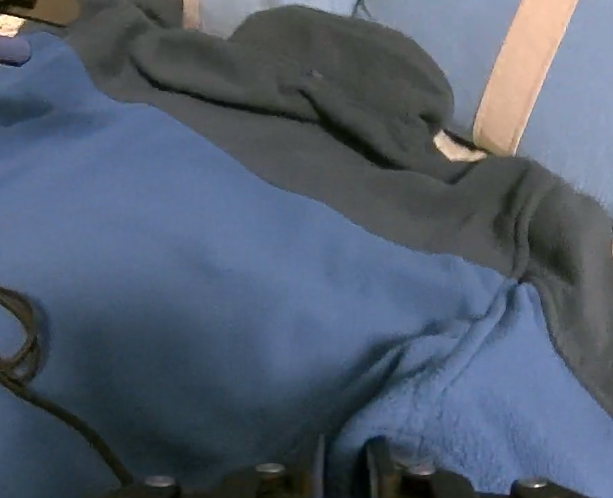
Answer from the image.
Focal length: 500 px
<question>How far away does point [275, 234] sit from the point where this was shot (centimeters)?</question>
<answer>Along the camera's viewing axis, point [275, 234] is 28.1 centimeters out.</answer>
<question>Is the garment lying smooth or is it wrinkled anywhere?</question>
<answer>It is spread out but bunched into wrinkles near the gripper.</answer>
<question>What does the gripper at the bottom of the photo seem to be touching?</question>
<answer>A fold of blue fabric</answer>
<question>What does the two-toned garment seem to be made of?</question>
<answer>It seems to be made of soft, fuzzy fleece.</answer>
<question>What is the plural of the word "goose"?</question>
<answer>Geese</answer>
<question>Which of point [89, 371] or the hoodie at pixel [179, 243] is the shorter distance from the camera?</question>
<answer>The nearer to the camera, of point [89, 371] and the hoodie at pixel [179, 243], is point [89, 371].</answer>
